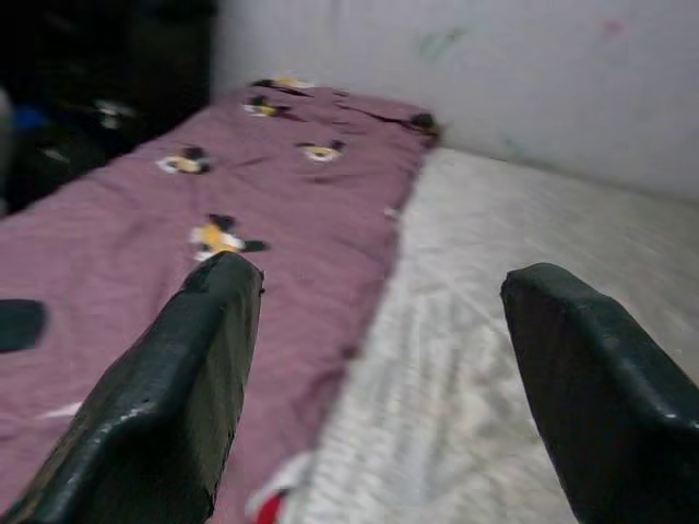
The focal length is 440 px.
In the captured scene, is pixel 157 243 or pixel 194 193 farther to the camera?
pixel 194 193

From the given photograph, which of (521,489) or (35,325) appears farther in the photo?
(35,325)

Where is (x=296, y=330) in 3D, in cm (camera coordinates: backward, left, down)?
(-59.2, 6.9, 9.5)

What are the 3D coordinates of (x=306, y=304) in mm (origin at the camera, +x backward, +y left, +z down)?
(-643, 61, 65)

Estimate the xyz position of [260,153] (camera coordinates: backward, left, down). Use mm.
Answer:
(-1051, 208, -248)

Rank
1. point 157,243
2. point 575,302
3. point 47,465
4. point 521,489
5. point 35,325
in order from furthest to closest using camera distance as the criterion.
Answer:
point 157,243 > point 35,325 > point 521,489 > point 575,302 > point 47,465

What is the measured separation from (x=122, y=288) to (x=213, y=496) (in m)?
0.62

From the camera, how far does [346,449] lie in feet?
1.62

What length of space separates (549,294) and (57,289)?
2.233ft

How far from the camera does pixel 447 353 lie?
638mm

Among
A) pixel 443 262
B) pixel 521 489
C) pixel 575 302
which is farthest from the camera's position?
pixel 443 262

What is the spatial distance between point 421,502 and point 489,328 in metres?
0.31

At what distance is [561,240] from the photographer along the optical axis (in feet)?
3.18

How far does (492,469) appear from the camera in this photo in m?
0.49

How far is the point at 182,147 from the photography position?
1024mm

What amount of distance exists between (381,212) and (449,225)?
0.534 feet

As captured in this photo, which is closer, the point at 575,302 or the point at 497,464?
the point at 575,302

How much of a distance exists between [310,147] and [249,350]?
1.06 metres

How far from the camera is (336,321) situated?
0.62m

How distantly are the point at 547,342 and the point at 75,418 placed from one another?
76 millimetres

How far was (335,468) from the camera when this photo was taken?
0.47 metres

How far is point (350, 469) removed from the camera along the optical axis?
473mm

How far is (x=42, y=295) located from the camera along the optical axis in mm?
595
